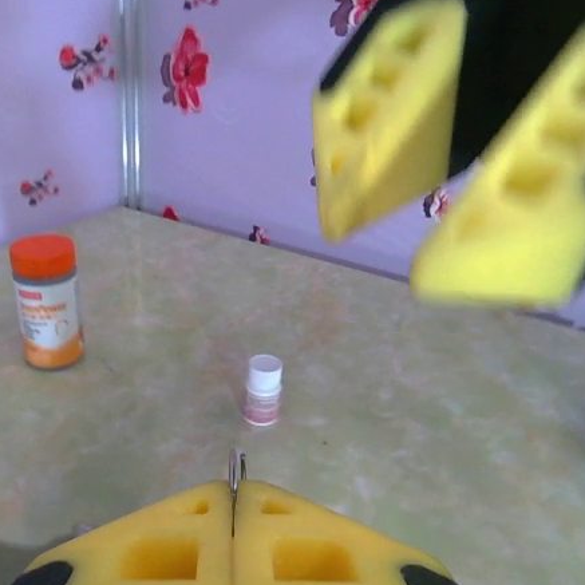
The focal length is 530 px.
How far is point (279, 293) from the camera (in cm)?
62.7
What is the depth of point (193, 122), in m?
0.817
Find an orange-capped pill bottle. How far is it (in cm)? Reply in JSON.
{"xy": [42, 259], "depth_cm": 41.1}
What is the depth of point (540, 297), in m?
0.121
